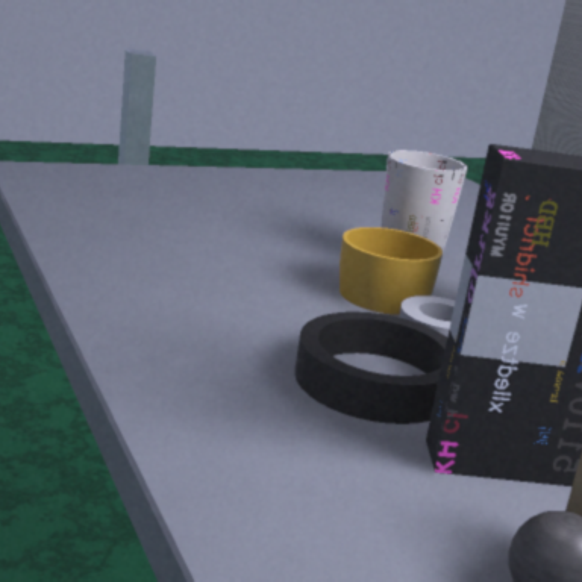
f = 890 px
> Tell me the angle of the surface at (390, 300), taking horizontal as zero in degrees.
81
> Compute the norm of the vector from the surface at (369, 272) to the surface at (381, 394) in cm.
16.0
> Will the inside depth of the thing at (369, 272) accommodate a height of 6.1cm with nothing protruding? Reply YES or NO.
NO
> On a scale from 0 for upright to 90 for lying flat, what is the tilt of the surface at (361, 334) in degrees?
0
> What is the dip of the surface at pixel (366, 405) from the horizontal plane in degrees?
90
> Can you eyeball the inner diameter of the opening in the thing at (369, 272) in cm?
6.7
